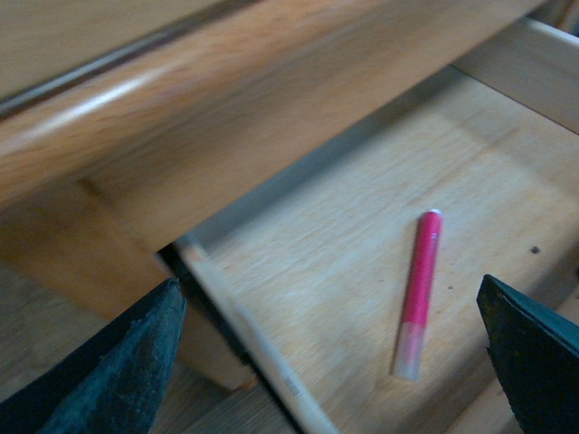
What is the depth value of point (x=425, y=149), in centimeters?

33.9cm, roughly.

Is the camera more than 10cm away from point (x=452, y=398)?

Yep

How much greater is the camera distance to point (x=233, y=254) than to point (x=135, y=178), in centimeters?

My estimate is 16.0cm.

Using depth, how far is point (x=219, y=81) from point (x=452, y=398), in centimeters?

About 23.1cm.

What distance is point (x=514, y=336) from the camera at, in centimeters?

It's roughly 8.5cm from the lens.

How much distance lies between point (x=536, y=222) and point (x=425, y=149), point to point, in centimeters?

Roughly 11.1cm in a straight line.

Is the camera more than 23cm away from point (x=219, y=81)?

Nope

